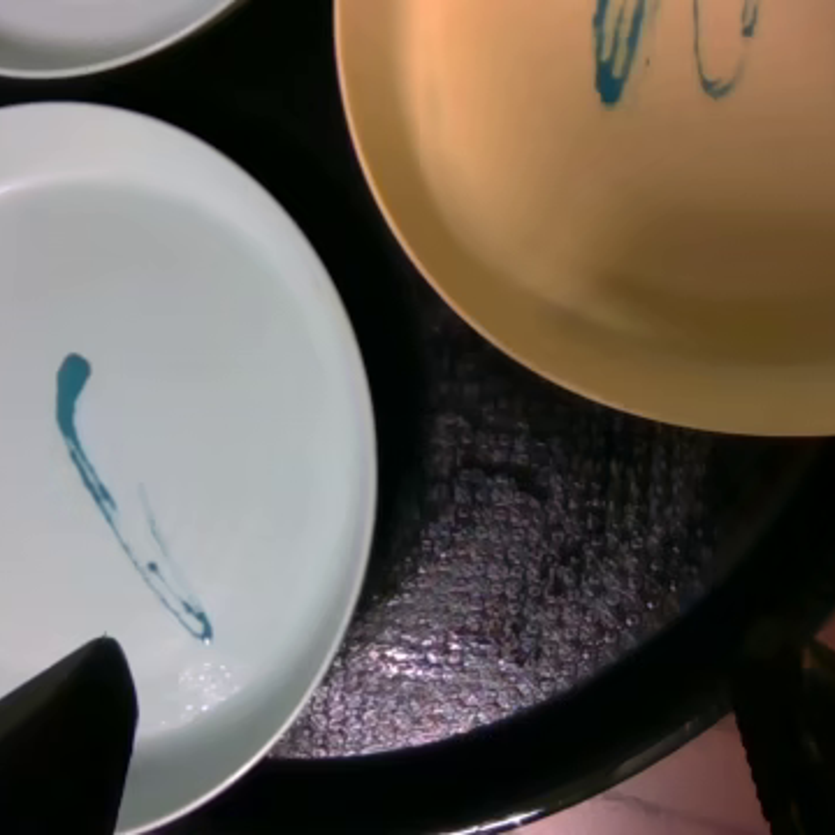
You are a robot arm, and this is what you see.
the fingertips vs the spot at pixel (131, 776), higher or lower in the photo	higher
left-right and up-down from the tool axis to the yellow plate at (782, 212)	0.07 metres to the right, then 0.05 metres up
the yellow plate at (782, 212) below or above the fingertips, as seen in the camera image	above
